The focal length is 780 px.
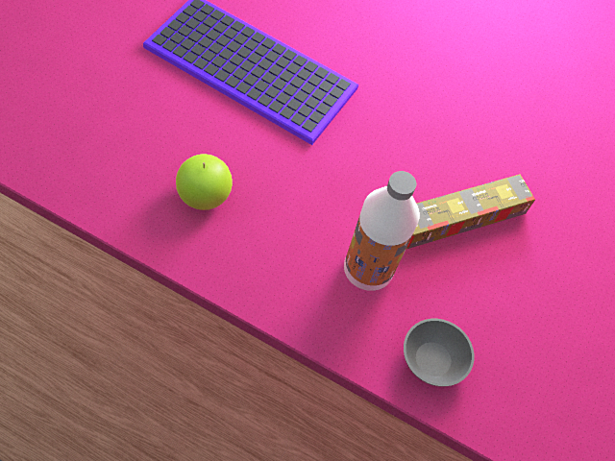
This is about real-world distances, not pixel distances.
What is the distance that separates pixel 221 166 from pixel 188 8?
1.087 feet

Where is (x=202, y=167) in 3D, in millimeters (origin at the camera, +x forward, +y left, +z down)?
(991, 134, -80)

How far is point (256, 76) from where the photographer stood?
1146 millimetres

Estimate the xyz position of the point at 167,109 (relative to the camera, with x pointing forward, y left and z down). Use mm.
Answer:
(1116, 201, -175)

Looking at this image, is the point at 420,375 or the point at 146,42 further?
the point at 146,42

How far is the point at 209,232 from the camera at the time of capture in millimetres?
1023

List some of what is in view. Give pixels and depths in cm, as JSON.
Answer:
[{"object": "bowl", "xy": [438, 352], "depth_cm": 97.1}, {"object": "keyboard", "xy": [252, 68], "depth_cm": 115.2}, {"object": "box", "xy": [471, 209], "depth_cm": 104.1}, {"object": "bottle", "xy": [382, 233], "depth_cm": 88.4}]

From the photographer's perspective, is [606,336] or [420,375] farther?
[606,336]

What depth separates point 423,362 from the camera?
0.962 meters

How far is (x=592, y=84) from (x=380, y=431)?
2.569 ft

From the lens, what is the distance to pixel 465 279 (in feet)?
3.386

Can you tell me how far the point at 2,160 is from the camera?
104.2 centimetres

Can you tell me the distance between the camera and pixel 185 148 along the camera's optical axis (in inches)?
42.74

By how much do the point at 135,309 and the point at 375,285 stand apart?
31.52 inches

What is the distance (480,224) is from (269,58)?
0.397 metres

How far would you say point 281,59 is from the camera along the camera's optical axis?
1.165 meters

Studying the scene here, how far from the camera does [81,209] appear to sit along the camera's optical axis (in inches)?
40.08

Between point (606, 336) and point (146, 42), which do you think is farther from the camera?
point (146, 42)
